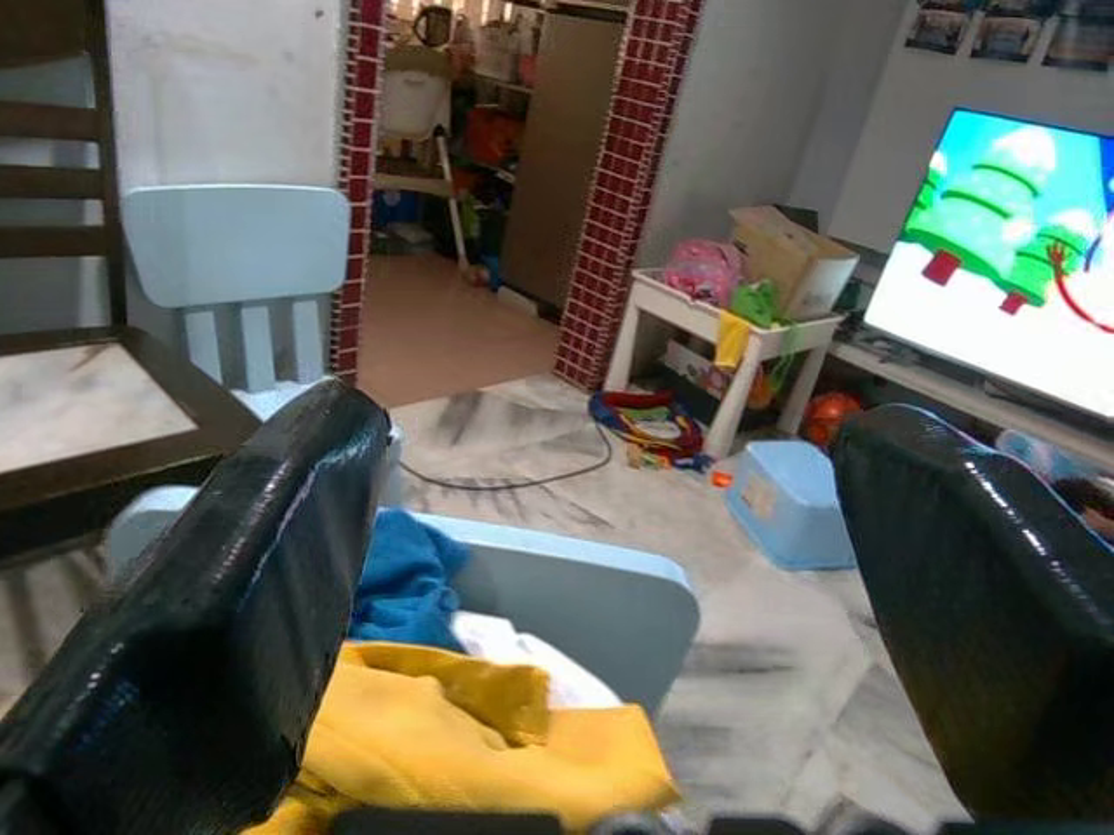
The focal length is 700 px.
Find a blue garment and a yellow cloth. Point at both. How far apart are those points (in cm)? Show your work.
Blue garment: pixel (408, 601), depth: about 38.6 cm
Yellow cloth: pixel (733, 338), depth: about 180.8 cm
Offset across the image: about 61.6 cm
Depth offset = 180.8 - 38.6 = 142.2 cm
Total distance = sqrt(offset across the image^2 + depth offset^2) = sqrt(61.6^2 + 142.2^2) = 155.0 cm
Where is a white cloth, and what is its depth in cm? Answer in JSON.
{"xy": [489, 639], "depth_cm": 38.2}
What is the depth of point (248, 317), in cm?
118.9
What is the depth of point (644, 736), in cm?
33.4
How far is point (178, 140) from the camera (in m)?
1.07
